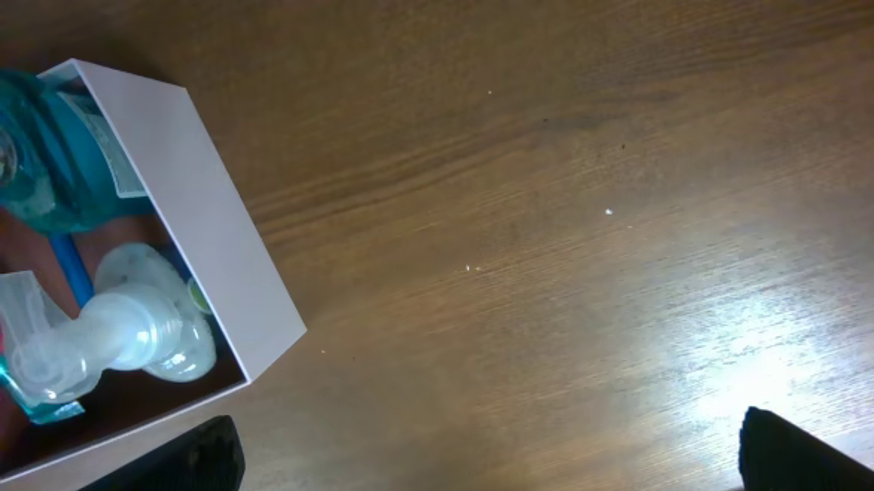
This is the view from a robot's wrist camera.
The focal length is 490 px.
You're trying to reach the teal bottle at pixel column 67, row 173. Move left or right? Left!
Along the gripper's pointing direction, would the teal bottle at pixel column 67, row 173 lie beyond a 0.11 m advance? yes
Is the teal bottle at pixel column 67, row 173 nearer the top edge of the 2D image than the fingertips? Yes
